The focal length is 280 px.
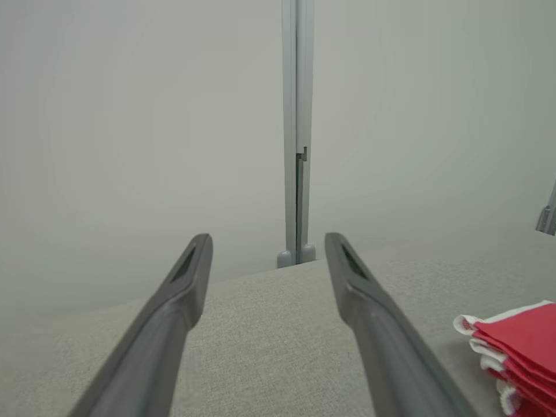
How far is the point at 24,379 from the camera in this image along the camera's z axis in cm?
25.3

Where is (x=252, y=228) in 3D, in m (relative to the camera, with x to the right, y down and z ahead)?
(-0.061, 0.049, 0.691)

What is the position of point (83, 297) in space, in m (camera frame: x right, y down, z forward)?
(-0.427, 0.195, 0.603)

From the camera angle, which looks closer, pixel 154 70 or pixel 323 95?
pixel 154 70

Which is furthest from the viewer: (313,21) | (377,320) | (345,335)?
(313,21)

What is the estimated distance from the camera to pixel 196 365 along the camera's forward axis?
10.26 inches

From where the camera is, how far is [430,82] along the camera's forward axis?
0.72 metres

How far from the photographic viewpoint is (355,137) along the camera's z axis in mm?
710

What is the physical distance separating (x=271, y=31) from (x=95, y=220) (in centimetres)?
51.2

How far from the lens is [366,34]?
24.90 inches

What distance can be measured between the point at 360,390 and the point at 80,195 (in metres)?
0.58

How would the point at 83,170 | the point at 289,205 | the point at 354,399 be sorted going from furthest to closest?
the point at 289,205 → the point at 83,170 → the point at 354,399

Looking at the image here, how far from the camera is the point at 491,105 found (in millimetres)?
809

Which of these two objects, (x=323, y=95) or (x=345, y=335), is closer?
(x=345, y=335)

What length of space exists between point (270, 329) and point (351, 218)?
1.773ft

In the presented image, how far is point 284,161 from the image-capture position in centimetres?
66.5

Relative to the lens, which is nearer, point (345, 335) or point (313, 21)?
point (345, 335)

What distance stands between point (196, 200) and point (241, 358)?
0.41 metres

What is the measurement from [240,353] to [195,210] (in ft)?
1.34

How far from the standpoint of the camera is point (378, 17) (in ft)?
2.06

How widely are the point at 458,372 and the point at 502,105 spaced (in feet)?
2.89

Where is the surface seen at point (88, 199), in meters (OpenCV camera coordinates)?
(-0.370, -0.018, 0.548)

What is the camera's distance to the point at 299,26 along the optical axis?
586 millimetres
